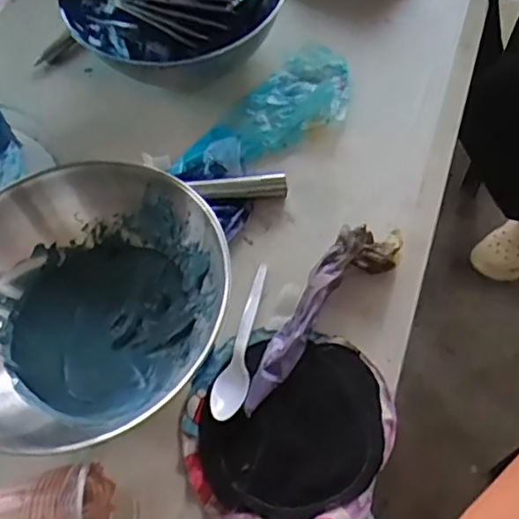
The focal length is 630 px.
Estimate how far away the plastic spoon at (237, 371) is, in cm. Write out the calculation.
Edges: (266, 267), (210, 413)
Physical size across the view ≈ 13.4 cm
Size in the image = √((266 − 210)² + (413 − 267)²) = 156 px
Depth = focal length × physical size / size in the image = 630 × 13.4 / 156 = 54.1 cm
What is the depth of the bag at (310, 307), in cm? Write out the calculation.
Edges: (402, 241), (243, 406)
Physical size across the view ≈ 19.4 cm
Size in the image = √((402 − 243)² + (406 − 241)²) = 229 px
Depth = focal length × physical size / size in the image = 630 × 19.4 / 229 = 53.4 cm
